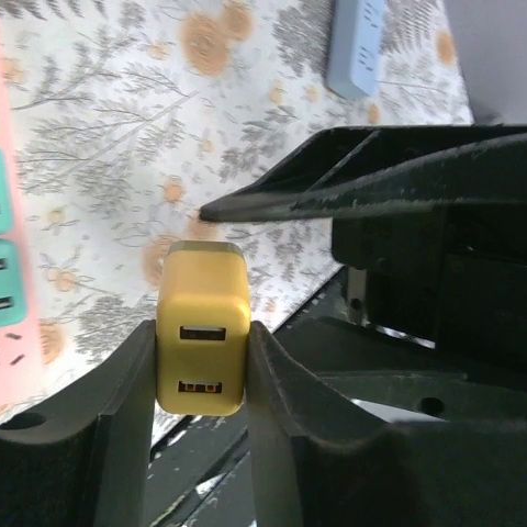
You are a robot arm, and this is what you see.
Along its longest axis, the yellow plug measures 5 cm.
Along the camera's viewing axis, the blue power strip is 42 cm out.
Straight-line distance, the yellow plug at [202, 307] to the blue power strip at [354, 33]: 39 cm.
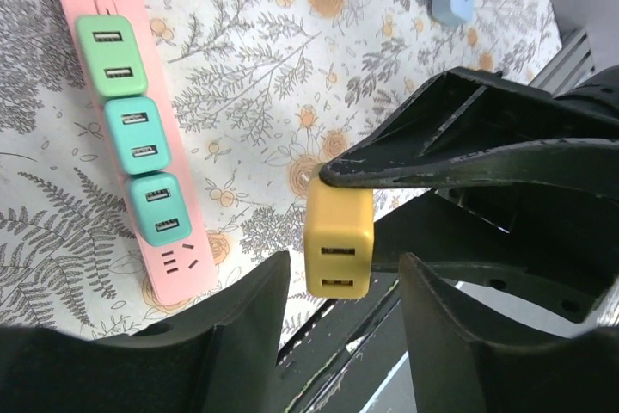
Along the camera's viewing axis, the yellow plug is 13 cm out.
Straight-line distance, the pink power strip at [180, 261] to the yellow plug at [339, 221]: 18 cm.
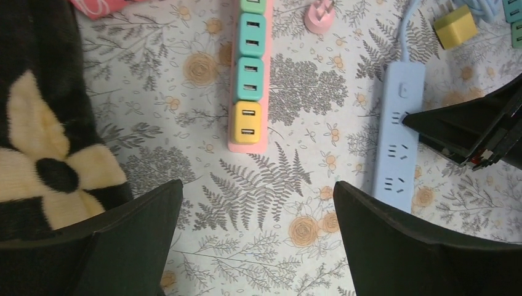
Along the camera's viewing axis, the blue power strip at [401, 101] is 34 cm out.
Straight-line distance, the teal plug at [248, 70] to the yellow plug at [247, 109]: 4 cm.
